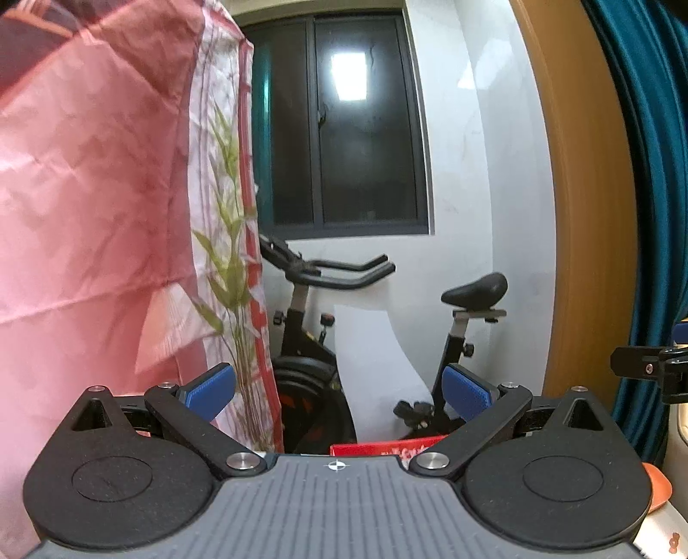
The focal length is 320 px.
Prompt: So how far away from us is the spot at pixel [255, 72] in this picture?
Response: I'd say 146.4 centimeters.

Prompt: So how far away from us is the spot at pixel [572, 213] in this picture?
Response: I'd say 68.3 centimeters.

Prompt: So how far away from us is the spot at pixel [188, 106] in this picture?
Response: I'd say 54.6 centimeters.

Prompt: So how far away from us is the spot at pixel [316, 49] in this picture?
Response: I'd say 137.8 centimeters.

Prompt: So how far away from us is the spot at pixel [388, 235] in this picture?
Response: I'd say 136.8 centimeters.

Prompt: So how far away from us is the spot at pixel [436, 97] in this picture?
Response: I'd say 122.3 centimeters.

